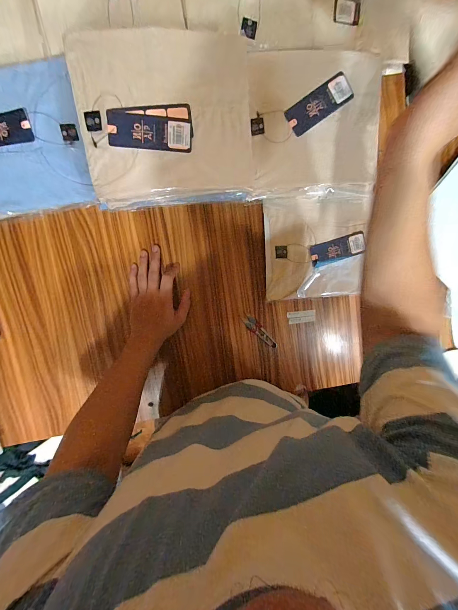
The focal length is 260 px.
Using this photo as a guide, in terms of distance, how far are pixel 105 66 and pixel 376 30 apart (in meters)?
0.477

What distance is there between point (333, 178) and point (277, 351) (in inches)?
14.10

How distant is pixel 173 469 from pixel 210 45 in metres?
0.547

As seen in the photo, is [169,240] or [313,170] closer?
[313,170]

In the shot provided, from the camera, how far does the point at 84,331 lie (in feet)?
1.738

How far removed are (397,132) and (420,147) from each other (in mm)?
35

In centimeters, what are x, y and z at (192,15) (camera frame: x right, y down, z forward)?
(-5.6, -45.4, 40.3)

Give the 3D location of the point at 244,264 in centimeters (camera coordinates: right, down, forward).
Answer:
(3.3, -8.6, 54.4)

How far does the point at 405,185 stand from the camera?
0.989ft

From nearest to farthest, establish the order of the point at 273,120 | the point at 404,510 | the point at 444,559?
the point at 444,559, the point at 404,510, the point at 273,120

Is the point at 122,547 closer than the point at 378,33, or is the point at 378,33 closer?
the point at 122,547

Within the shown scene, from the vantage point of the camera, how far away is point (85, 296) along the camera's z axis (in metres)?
0.526

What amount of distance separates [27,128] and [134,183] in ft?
0.618

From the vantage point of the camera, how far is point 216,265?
0.539m

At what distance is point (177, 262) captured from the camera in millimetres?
527

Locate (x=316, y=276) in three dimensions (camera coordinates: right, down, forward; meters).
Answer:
(0.183, -0.061, 0.538)

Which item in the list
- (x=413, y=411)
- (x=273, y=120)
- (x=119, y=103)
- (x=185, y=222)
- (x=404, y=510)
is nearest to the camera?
(x=404, y=510)

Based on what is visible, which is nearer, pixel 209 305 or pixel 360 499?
pixel 360 499

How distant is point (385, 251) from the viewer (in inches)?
13.14

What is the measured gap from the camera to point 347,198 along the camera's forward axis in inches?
19.61

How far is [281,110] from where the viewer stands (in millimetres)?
429

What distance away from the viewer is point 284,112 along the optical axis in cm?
43.0

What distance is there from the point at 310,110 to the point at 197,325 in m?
0.438
